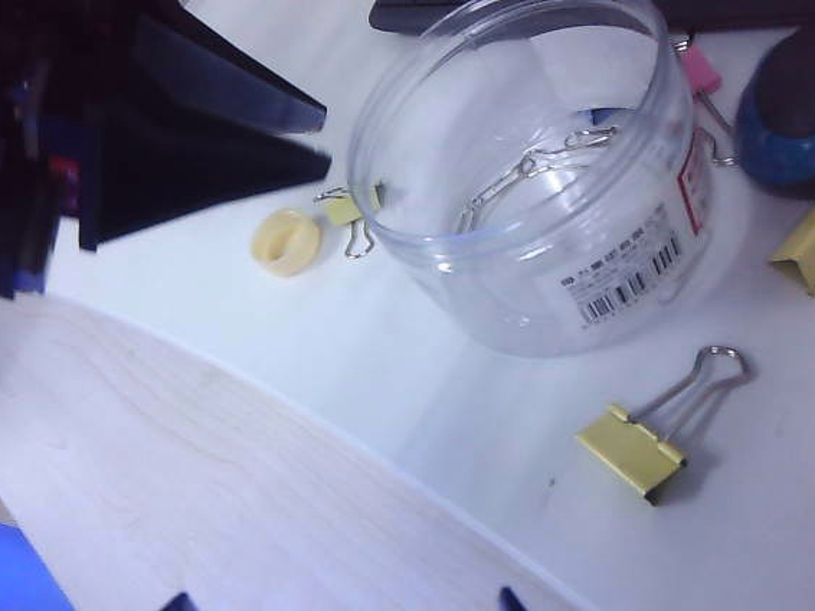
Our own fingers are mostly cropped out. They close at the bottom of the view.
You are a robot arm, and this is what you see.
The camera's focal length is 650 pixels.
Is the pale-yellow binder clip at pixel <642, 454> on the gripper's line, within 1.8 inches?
no
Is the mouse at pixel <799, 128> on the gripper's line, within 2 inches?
no
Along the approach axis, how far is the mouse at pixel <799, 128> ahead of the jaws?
5 inches
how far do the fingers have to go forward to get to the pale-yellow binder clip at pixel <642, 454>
3 inches
